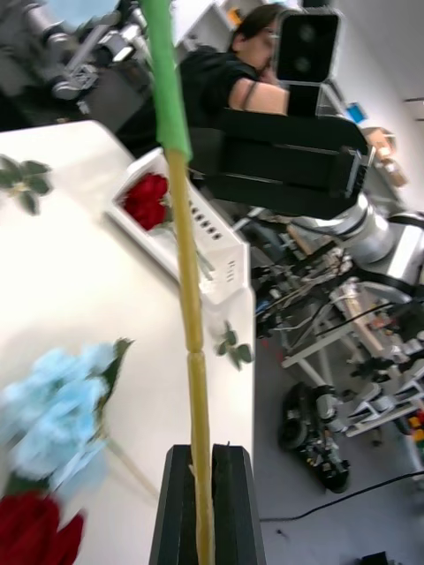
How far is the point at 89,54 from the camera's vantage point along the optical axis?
6.037ft

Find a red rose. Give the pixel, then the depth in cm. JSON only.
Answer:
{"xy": [146, 199], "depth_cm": 75.5}

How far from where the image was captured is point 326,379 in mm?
3213

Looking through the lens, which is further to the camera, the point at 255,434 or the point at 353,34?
the point at 353,34

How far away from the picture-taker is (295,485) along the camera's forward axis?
2084 millimetres

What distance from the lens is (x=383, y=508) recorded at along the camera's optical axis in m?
2.85

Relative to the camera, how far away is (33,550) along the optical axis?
0.25 m

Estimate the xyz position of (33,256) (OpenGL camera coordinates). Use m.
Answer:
(-0.263, 0.039, -0.513)

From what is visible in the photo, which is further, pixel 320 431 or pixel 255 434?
pixel 320 431

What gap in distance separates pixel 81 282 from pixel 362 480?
3.08m

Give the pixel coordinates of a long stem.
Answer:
(190, 309)

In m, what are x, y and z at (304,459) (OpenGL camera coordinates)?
(0.632, -1.189, -2.308)

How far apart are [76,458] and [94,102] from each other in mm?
3093

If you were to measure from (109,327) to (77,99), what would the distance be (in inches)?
85.87

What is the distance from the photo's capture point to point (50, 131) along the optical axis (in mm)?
758

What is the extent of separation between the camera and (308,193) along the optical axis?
0.24 metres

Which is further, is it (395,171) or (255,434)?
(395,171)

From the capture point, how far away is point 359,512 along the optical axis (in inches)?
98.28

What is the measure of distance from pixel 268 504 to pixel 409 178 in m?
4.61
